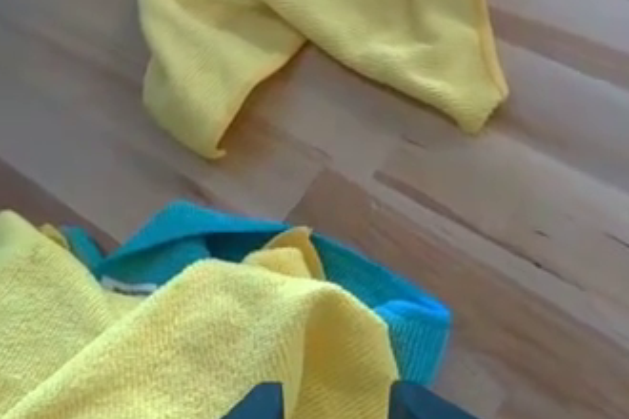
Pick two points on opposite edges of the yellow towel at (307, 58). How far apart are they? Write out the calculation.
Real size ≈ 15.6 cm
Endpoints: (153, 58), (496, 58)
Size in the image = 496 − 153 = 343 px
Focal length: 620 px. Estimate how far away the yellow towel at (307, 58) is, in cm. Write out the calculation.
Depth = focal length × real size ÷ size in the image = 620 × 15.6 ÷ 343 = 28.2 cm
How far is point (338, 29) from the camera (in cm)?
28.7
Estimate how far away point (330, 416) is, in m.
0.208
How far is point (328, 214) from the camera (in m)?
0.271
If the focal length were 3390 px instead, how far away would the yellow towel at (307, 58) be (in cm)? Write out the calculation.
Depth = focal length × real size ÷ size in the image = 3390 × 15.6 ÷ 343 = 154.2 cm
